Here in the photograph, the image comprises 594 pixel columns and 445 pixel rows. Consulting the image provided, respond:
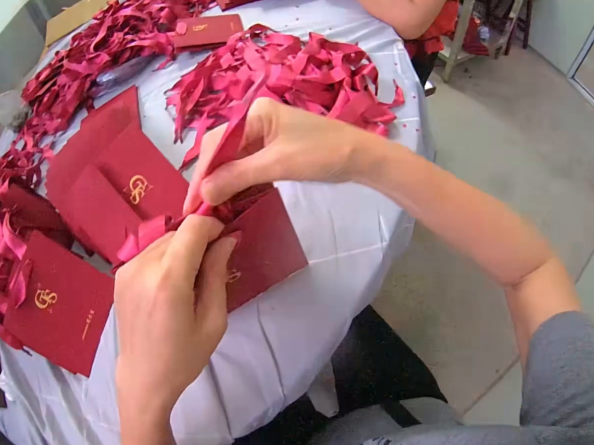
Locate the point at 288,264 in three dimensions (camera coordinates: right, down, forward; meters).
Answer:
(-0.009, 0.042, 0.303)

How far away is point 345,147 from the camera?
18.8cm

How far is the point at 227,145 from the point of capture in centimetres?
16.6

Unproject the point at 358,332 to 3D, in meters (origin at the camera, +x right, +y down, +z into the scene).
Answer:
(0.112, 0.206, 0.536)

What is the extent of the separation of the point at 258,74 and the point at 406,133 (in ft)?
0.713

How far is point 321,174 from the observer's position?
0.195 metres

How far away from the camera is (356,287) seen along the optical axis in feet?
1.007

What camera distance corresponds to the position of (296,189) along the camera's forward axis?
358mm

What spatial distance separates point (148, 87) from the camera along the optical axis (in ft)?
1.671

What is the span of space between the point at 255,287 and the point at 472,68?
2820 millimetres

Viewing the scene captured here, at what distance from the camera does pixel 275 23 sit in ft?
1.754

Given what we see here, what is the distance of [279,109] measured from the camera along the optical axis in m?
0.186

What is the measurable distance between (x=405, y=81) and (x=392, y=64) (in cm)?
4.9

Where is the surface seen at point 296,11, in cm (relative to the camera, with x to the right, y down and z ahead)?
(-1.3, -46.1, 55.6)

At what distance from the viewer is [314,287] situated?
312 mm

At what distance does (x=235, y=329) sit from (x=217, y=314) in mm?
134
